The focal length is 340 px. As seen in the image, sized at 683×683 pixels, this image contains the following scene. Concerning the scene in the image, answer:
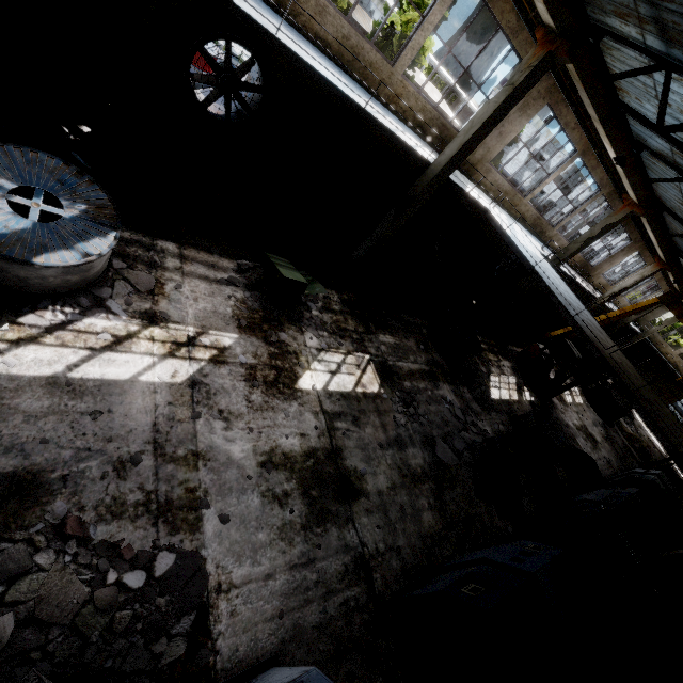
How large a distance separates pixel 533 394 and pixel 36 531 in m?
17.9

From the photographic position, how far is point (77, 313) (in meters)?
5.45

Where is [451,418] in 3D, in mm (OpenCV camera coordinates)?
(3434, 2405, 10617)

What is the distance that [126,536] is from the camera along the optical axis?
427 cm

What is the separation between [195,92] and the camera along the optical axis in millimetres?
9680

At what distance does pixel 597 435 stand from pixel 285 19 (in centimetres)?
2316

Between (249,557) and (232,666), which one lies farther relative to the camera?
(249,557)

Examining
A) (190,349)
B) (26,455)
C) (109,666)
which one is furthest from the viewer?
(190,349)

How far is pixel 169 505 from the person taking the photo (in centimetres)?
473

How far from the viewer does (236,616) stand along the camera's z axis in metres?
4.49

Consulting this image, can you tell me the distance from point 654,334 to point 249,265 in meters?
44.3

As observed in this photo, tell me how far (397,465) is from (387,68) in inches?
446

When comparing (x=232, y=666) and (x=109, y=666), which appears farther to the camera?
(x=232, y=666)

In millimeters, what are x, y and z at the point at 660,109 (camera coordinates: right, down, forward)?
(8512, -6202, 9125)

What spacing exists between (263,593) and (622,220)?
62.9 feet

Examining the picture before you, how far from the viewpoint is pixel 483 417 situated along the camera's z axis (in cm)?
1198

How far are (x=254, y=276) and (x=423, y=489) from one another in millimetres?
6514

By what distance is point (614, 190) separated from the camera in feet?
59.2

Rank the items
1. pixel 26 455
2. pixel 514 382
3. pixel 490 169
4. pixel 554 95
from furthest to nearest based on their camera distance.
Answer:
pixel 514 382 > pixel 490 169 > pixel 554 95 > pixel 26 455

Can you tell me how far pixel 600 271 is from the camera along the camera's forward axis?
83.5 feet

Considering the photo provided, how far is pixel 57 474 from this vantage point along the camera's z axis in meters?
4.20

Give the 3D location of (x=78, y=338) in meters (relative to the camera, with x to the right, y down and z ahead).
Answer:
(-4.04, -0.04, 5.25)
